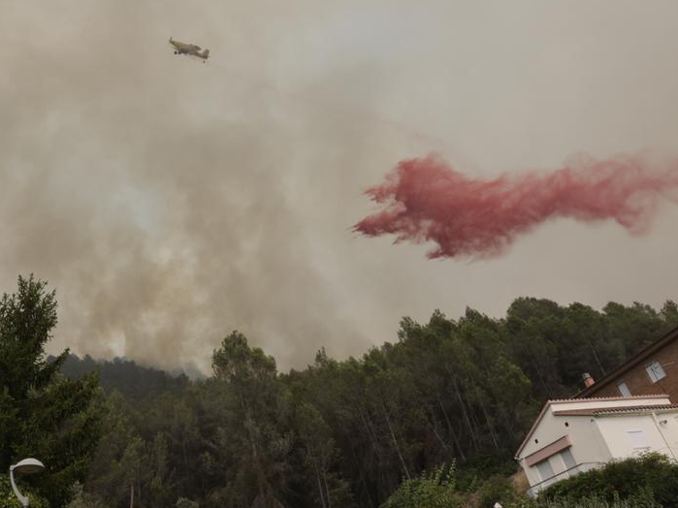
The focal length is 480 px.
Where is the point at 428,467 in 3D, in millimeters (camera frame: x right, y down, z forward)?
(9640, 24906, 58205)

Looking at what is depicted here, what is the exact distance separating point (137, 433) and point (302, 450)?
25.2 metres

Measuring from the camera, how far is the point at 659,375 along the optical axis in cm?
4413

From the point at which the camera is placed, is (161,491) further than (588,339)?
No

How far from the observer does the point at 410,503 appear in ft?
54.3

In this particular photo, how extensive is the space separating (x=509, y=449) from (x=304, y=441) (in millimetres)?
21244

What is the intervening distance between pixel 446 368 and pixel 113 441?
134 ft

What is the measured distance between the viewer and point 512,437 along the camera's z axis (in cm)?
5482

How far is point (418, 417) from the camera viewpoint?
5958 cm

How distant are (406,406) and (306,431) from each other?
44.1 ft

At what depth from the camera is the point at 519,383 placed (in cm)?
5614

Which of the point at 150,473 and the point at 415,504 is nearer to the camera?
the point at 415,504

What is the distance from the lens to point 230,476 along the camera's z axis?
53868mm

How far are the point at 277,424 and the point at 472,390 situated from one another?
2313 cm

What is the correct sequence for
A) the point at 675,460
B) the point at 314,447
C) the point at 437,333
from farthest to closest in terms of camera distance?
1. the point at 437,333
2. the point at 314,447
3. the point at 675,460

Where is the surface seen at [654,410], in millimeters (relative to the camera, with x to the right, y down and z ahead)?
(19182, 9899, 34022)

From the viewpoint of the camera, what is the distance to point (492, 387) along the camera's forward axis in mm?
57423

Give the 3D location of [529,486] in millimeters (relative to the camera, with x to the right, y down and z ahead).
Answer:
(13395, 17128, 38163)

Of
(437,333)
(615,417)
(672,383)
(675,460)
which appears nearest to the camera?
(675,460)

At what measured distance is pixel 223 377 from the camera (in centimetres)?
5333

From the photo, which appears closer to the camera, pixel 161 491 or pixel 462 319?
pixel 161 491

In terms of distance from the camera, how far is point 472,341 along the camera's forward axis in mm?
64193

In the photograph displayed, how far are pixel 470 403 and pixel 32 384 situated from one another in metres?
54.6
